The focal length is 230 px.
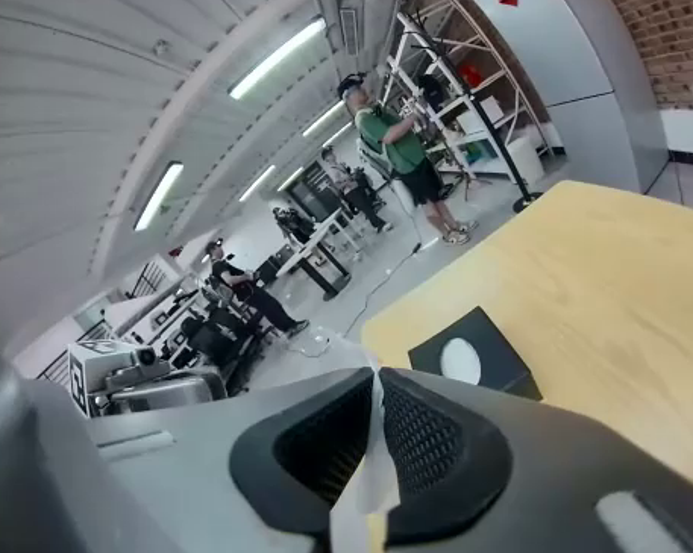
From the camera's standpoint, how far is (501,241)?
402 millimetres

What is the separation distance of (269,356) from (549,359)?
3522 mm

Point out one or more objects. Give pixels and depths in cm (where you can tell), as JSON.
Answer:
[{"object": "tissue", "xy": [361, 496]}, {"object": "box", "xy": [473, 355], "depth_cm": 21.6}]

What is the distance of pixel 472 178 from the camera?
2.539 m

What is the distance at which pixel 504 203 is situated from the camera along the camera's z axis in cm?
176.0

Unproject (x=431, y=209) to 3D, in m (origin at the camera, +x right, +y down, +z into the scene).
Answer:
(0.719, -0.566, 1.807)

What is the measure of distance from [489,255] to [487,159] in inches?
111.46

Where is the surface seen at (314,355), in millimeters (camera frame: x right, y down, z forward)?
(-332, 805, 2325)

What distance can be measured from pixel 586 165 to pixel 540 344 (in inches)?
63.57

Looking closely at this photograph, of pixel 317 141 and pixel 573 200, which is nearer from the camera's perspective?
pixel 573 200

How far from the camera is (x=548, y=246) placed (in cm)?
30.1

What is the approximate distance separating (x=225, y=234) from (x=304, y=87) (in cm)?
358.2

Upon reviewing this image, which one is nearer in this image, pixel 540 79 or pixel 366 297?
pixel 540 79

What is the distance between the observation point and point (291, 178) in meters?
4.931

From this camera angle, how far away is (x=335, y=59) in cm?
289.5

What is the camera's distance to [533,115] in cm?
145.4

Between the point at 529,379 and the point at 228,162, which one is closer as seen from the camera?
the point at 529,379

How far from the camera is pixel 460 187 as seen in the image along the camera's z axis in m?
2.833
